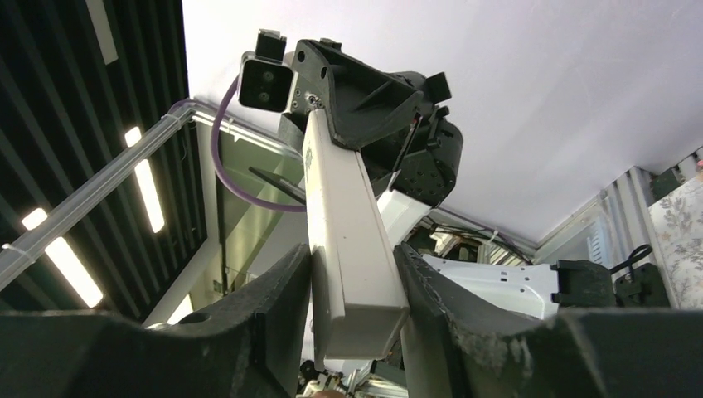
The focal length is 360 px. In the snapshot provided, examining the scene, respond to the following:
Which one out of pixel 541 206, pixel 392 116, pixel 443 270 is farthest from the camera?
pixel 541 206

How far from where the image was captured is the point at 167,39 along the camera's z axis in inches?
95.99

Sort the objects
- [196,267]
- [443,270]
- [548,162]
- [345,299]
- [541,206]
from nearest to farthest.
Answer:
[345,299] < [443,270] < [548,162] < [541,206] < [196,267]

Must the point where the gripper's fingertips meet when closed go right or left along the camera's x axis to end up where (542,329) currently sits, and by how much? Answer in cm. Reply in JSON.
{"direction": "right", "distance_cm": 2.2}

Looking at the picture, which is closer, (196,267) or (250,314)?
(250,314)

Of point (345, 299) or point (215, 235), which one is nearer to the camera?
point (345, 299)

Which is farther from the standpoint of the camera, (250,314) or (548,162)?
(548,162)

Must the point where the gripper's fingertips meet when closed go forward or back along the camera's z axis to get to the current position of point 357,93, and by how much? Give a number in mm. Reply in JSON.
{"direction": "forward", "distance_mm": 83}

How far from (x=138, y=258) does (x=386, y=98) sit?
3.436m

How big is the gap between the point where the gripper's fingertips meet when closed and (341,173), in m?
0.037

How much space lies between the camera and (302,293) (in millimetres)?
122

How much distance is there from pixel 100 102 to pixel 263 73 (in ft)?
7.903

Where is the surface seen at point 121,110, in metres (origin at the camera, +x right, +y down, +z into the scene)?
(-1.518, -0.601, 2.310)

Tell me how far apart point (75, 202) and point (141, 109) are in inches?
84.97

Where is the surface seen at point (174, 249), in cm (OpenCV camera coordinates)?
(-179.4, 45.8, 354.9)

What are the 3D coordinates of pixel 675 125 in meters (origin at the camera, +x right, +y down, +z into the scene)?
(0.522, -0.126, 0.578)

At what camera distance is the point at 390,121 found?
21.0 cm

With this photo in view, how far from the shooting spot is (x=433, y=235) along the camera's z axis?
36.10 inches

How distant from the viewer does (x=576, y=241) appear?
2.367ft

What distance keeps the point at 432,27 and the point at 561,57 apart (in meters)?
0.210

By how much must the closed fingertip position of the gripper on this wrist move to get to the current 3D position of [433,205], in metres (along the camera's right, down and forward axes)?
(0.086, -0.016, 0.240)

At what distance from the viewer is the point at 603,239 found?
649 millimetres

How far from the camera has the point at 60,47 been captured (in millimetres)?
1773

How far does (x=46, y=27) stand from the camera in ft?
5.583

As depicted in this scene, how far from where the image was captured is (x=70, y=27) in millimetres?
1810

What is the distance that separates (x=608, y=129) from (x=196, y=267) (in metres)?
3.803

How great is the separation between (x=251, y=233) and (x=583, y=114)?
3593 mm
